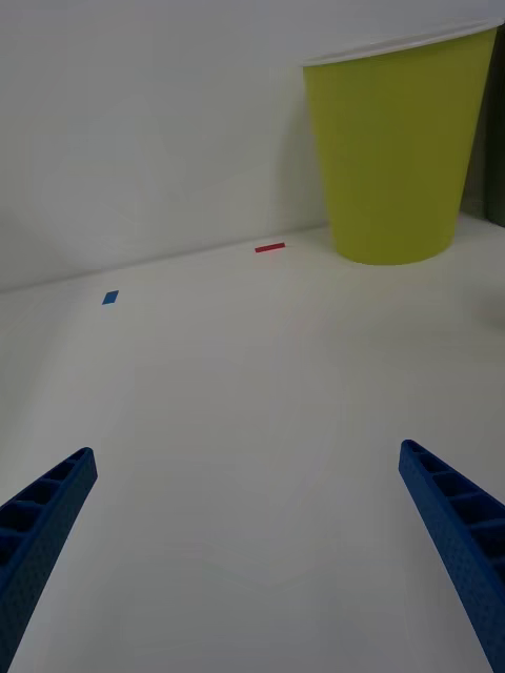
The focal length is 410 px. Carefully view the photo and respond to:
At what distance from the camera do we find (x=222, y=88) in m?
0.53

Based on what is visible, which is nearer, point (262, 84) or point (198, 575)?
point (198, 575)

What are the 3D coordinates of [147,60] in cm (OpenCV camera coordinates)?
(-12.9, -34.8, 51.2)

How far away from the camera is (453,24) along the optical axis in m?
0.50

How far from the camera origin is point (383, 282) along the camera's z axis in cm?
48.8

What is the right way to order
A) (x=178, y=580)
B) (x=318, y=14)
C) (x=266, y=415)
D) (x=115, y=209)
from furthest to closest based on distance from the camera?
(x=115, y=209), (x=318, y=14), (x=266, y=415), (x=178, y=580)

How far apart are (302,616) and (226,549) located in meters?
0.06

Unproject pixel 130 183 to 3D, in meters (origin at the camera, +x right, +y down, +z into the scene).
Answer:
(-0.175, -0.227, 0.601)

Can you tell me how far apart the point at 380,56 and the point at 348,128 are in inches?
2.82

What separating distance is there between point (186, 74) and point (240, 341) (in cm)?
35.6

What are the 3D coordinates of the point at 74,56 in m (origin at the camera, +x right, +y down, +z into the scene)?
(-0.219, -0.350, 0.506)

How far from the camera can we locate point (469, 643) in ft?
0.65

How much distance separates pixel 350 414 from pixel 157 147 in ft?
1.50

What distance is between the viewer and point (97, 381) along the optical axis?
438 mm

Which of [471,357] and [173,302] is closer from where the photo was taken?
[471,357]

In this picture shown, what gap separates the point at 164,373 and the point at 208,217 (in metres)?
0.31

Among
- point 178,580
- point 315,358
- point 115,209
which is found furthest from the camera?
point 115,209

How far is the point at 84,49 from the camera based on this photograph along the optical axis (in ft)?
1.65

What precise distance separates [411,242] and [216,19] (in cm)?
35.6

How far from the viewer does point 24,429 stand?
39.4cm

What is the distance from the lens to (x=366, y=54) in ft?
1.24

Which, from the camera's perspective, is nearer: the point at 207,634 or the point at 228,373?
the point at 207,634

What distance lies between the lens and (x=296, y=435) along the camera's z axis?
1.066 ft
